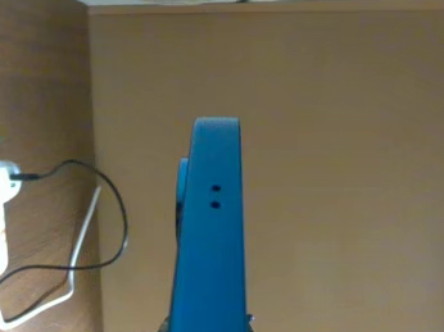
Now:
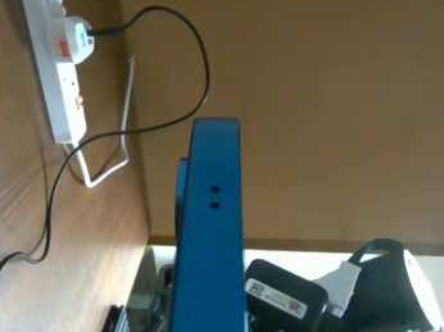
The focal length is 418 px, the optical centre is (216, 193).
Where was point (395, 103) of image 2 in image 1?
[362, 254]
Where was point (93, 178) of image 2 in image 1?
[11, 319]
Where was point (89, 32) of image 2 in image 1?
[12, 177]
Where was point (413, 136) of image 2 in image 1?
[384, 290]
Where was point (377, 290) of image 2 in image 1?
out of view
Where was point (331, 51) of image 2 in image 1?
[294, 197]
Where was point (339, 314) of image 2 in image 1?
out of view
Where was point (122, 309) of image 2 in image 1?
out of view
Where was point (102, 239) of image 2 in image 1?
out of view
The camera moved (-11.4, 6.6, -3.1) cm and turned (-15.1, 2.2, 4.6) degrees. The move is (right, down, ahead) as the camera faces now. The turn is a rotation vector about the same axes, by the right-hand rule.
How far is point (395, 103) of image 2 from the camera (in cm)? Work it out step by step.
In image 1: (362, 254)
Lens distortion: small
Without the rotation = (362, 254) rotated by (15.1, -2.2, -4.6) degrees = (344, 132)
Disparity in x = 344 - 395 = -51 px
Pixels from centre = 344 - 216 = 128 px
Depth = (focal length × move right - pixels from centre × move ahead) / disparity = (418 × (-11.4) - 128 × (-3.1)) / (-51) = (-4765.2 - (-396.8)) / (-51) = -4368.4 / (-51) = 85.7 cm
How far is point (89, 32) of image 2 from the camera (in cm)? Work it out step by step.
In image 1: (12, 177)
Lens distortion: small
Without the rotation = (12, 177) rotated by (15.1, -2.2, -4.6) degrees = (-23, 80)
Disparity in x = -23 - 89 = -112 px
Pixels from centre = -23 - 216 = -239 px
Depth = (focal length × move right - pixels from centre × move ahead) / disparity = (418 × (-11.4) - (-239) × (-3.1)) / (-112) = (-4765.2 - 740.9) / (-112) = -5506.1 / (-112) = 49.2 cm
